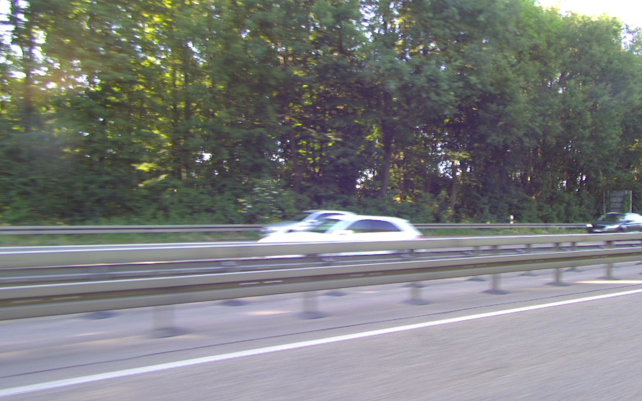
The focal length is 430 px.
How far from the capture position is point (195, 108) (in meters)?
23.8

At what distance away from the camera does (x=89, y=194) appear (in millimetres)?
20629

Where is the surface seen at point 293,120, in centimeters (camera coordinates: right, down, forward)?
(-176, -490, 2792)

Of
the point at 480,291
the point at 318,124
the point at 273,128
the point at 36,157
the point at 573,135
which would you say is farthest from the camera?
the point at 573,135

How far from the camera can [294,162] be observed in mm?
28108

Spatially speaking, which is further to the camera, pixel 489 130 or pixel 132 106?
pixel 489 130

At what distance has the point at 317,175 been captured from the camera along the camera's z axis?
3229 cm

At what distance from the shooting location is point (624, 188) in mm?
40687

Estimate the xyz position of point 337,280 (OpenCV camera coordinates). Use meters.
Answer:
(0.25, 1.11, 6.17)

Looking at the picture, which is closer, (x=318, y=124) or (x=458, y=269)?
(x=458, y=269)

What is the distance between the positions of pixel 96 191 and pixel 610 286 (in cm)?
2037

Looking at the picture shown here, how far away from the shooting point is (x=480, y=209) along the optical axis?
138 ft

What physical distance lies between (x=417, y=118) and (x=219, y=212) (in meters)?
13.1

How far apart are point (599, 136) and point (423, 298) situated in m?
32.9

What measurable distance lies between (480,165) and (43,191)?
2850 centimetres

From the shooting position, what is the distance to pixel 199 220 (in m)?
21.8

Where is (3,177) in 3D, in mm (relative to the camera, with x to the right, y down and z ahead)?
(-13693, -959, 19290)

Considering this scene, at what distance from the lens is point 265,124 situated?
24284 mm

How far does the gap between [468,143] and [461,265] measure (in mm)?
25056

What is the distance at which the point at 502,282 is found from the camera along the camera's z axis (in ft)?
29.6

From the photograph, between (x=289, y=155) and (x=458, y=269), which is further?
(x=289, y=155)

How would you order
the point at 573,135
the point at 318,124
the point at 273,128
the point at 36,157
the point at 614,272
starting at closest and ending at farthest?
the point at 614,272 → the point at 36,157 → the point at 273,128 → the point at 318,124 → the point at 573,135

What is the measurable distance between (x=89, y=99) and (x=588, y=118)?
33.2m
